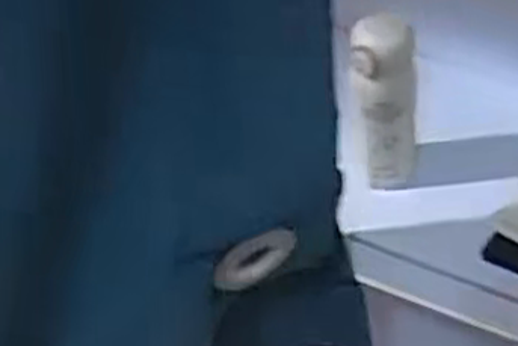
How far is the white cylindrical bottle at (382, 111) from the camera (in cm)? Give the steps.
Edges: (379, 12), (389, 189)
True size ≈ 17.4 cm
Apparent size = √((389 - 379)² + (189 - 12)²) = 177 px
Focal length ≈ 1080 px
Distance = focal length · true size / apparent size = 1080 · 17.4 / 177 = 106.2 cm
